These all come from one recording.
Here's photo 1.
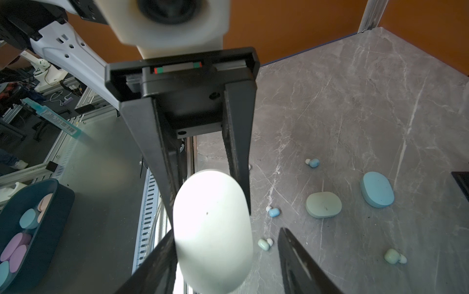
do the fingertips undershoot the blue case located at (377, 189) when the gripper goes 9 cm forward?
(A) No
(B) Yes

B

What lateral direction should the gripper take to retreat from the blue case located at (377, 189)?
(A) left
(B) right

A

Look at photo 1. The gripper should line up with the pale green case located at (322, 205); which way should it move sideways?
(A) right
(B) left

A

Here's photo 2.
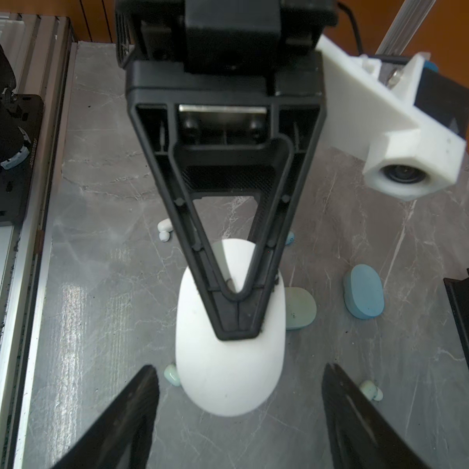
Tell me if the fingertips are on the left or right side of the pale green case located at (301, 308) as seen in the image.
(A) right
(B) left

B

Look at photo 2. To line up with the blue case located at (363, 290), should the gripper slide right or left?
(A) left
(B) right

B

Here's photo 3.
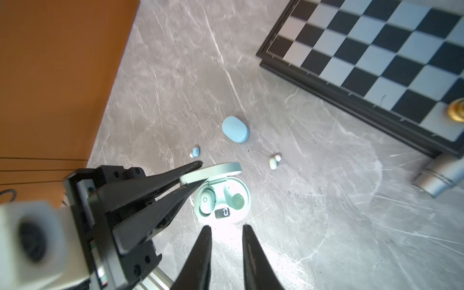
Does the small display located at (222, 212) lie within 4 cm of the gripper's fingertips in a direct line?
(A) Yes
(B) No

B

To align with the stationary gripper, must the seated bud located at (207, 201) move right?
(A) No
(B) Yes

B

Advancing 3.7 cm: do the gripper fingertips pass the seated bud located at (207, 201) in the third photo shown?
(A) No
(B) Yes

A

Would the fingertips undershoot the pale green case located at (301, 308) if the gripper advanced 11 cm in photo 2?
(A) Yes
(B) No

A

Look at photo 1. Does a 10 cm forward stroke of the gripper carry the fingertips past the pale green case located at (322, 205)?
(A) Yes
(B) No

B

